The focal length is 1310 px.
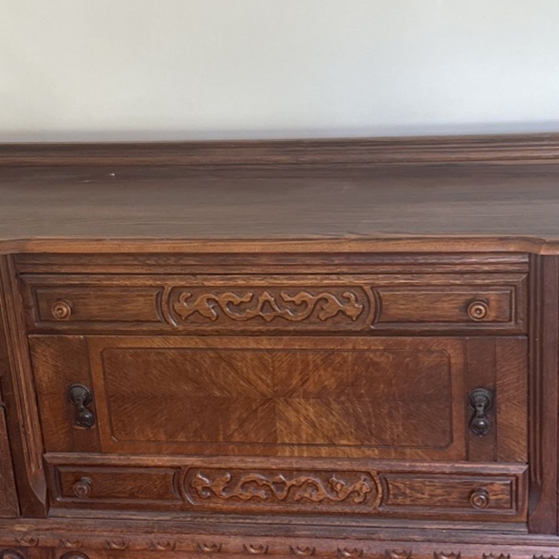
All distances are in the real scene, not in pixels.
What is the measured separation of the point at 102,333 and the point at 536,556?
2.43 feet

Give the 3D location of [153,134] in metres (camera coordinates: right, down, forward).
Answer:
(-0.23, -0.26, 2.45)

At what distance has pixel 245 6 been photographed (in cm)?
236

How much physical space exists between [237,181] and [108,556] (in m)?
0.67

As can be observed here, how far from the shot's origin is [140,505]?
2.10 metres

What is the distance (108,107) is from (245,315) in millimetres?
686

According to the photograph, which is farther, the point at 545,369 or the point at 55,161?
the point at 55,161

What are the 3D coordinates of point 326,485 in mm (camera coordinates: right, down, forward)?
(73, 317, 2011)

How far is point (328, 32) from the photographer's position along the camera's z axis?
2.34 metres

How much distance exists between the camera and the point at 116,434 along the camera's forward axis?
205 cm

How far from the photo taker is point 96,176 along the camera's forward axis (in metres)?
2.33

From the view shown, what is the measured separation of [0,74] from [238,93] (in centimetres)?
45

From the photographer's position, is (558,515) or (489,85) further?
(489,85)

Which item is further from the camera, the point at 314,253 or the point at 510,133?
the point at 510,133

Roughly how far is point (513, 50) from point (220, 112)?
53 cm

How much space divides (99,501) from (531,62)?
1042 millimetres

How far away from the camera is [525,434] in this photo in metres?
1.91

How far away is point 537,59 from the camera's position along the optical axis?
2287mm

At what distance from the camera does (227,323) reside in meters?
1.95

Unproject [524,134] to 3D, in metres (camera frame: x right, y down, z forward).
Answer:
(0.41, -0.24, 2.22)

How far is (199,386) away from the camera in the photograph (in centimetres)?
200
